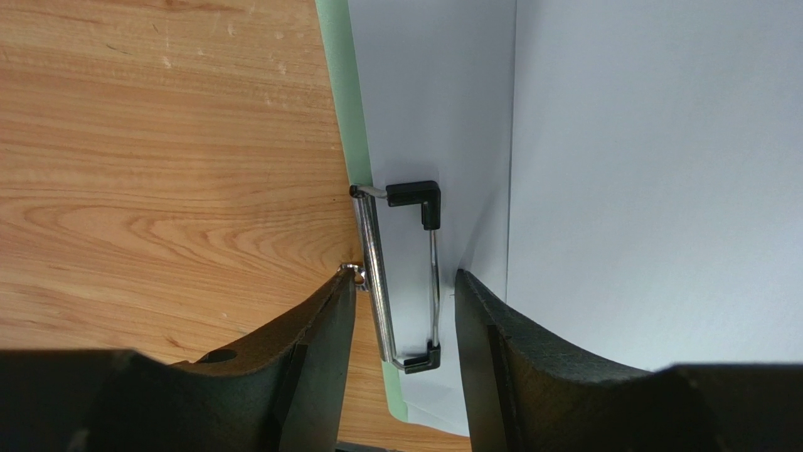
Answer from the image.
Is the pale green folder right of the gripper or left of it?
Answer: The answer is left.
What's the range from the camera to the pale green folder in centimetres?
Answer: Close to 11.5cm.
